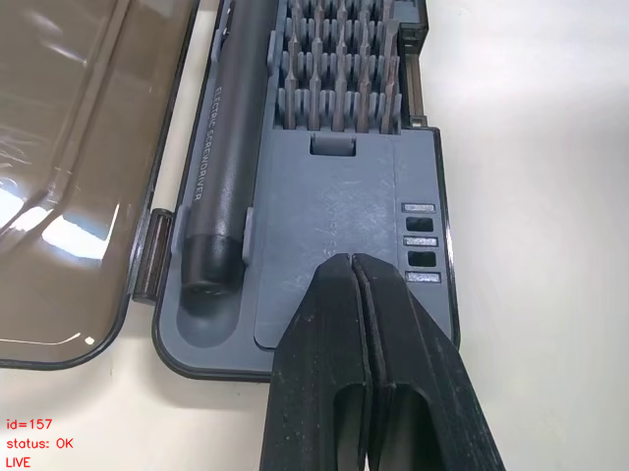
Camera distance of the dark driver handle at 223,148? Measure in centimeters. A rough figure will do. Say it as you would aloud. eleven centimetres
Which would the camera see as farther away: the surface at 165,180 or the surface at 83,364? the surface at 165,180
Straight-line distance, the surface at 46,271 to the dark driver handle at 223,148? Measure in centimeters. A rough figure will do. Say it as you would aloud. six centimetres
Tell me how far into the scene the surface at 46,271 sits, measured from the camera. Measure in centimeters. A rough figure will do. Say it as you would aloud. eleven centimetres
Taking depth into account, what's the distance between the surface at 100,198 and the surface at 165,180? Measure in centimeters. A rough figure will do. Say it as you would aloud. two centimetres
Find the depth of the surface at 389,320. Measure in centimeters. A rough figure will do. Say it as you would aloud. seven centimetres
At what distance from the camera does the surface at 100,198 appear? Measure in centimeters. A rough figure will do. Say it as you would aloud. eleven centimetres
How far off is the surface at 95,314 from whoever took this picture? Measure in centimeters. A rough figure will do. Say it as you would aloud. eleven centimetres
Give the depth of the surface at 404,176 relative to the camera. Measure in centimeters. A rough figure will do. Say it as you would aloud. eleven centimetres
